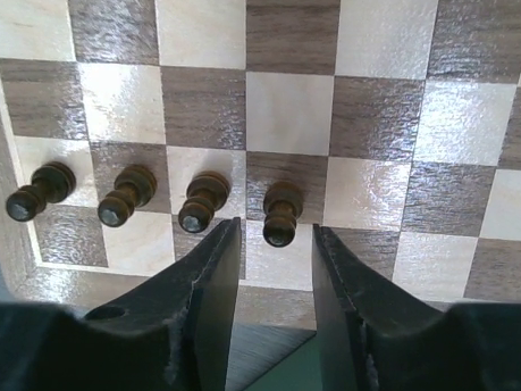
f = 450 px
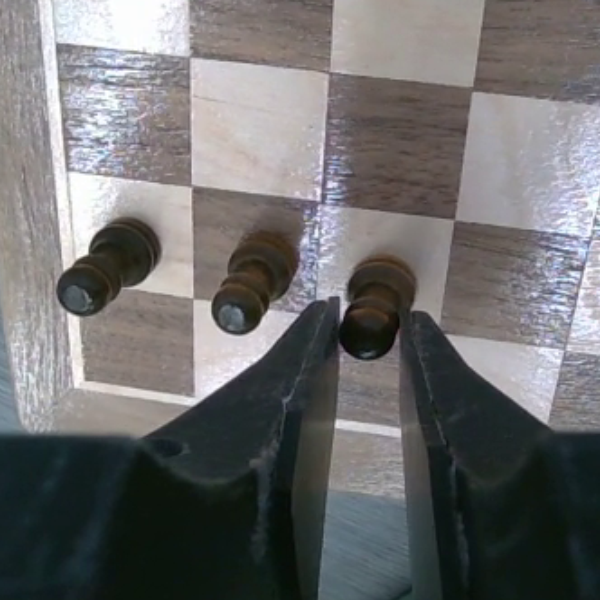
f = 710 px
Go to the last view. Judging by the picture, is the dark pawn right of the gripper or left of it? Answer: left
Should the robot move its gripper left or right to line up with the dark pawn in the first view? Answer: left
